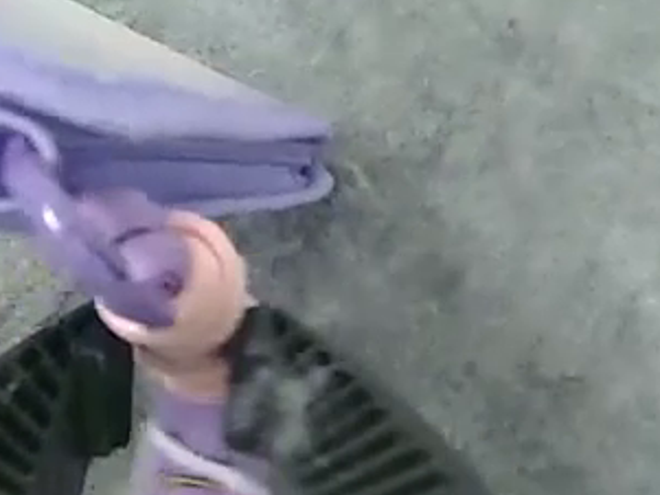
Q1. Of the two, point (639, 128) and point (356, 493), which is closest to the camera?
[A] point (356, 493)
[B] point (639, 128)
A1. A

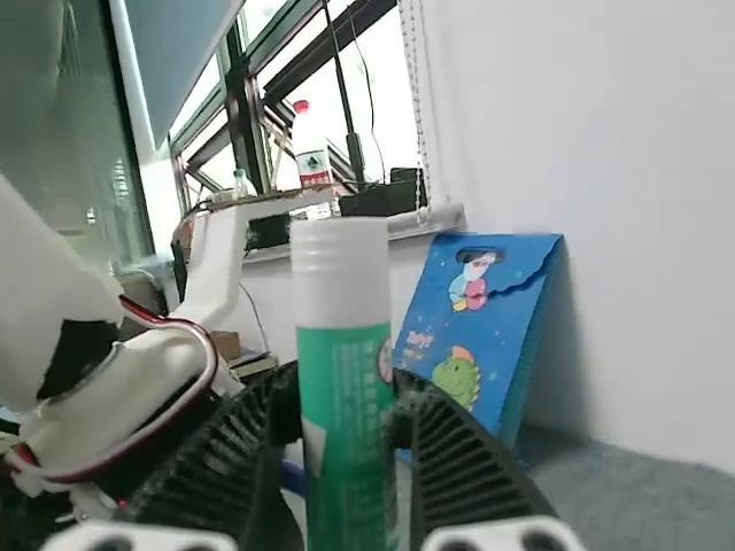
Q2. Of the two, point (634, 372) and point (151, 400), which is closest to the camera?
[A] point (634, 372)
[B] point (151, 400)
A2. B

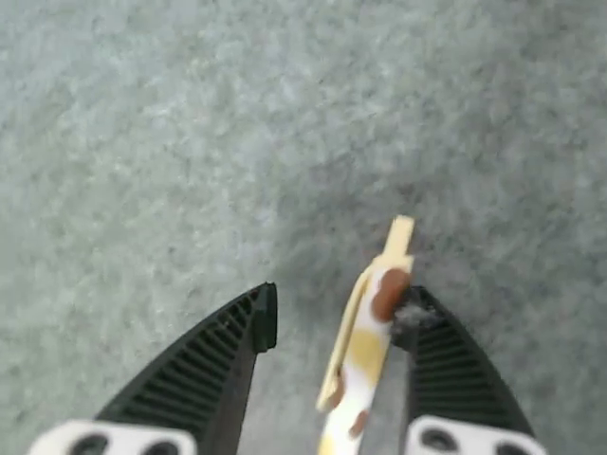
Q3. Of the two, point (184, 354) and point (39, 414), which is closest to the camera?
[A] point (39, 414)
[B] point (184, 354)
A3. B

